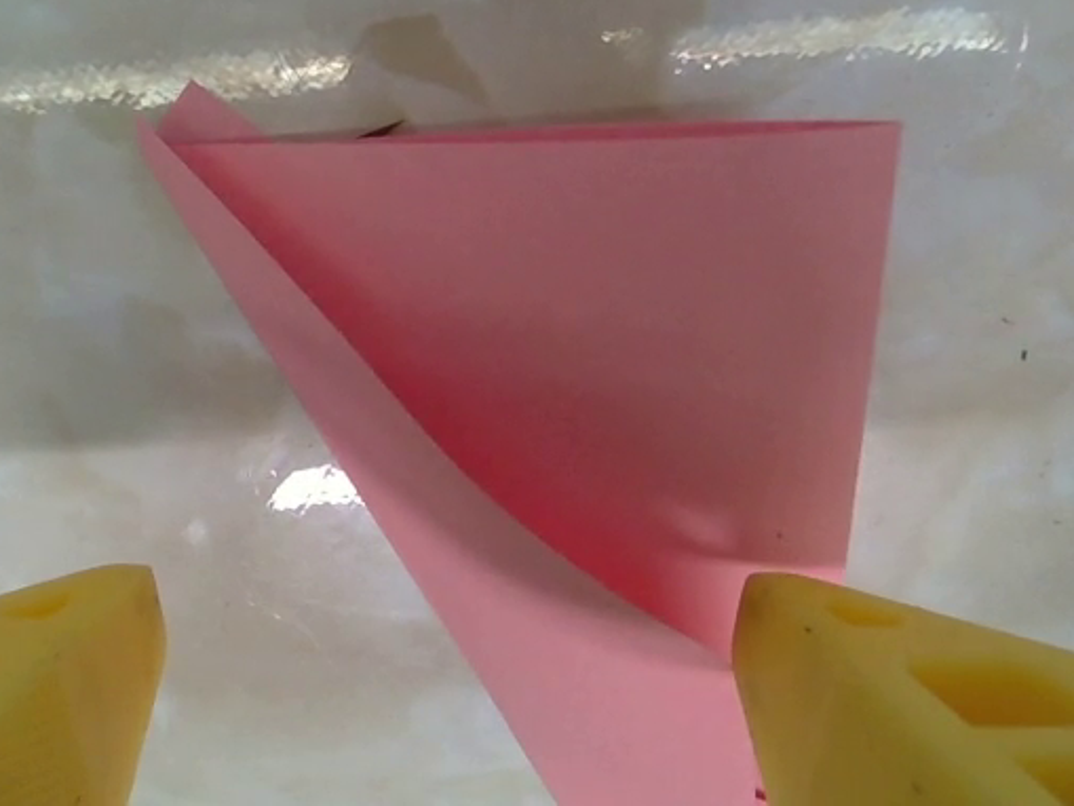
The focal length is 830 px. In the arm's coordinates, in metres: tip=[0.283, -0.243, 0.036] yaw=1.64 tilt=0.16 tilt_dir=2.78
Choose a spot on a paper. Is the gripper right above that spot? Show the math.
Paper: at (572, 351)
Going straight down, the gripper lands at: (440, 509)
Gap right in the picture ≈ 0.017 m
Gap up in the picture ≈ 0.024 m
Picture right, in the arm's axes = (cos(yaw), sin(yaw)) = (cos(1.64), sin(1.64)) = (-0.069, 0.998)
Picture up, in the arm's axes = (-sin(yaw), cos(yaw)) = (-0.998, -0.069)
Move = gap right × picture right + gap up × picture up = 0.017 × (-0.069, 0.998) + 0.024 × (-0.998, -0.069) = (-0.025, 0.015) m
New position = tip + move = (0.283, -0.243) + (-0.025, 0.015) = (0.258, -0.228) m
Length of the move = √((-0.025)² + 0.015²) = 0.029 m
Lined up (within 0.02 m)? 0.029 ≥ 0.02, so no
